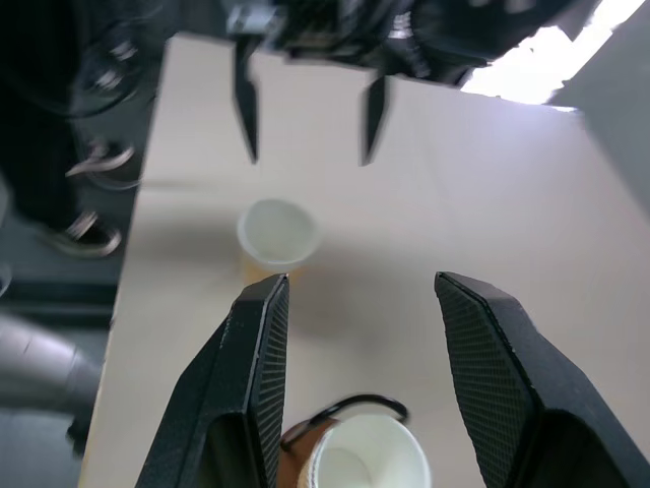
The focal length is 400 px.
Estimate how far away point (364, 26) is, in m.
0.231
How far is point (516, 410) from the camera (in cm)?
6.2
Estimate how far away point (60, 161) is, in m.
0.960
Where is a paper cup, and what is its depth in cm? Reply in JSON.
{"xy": [384, 463], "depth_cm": 29.2}
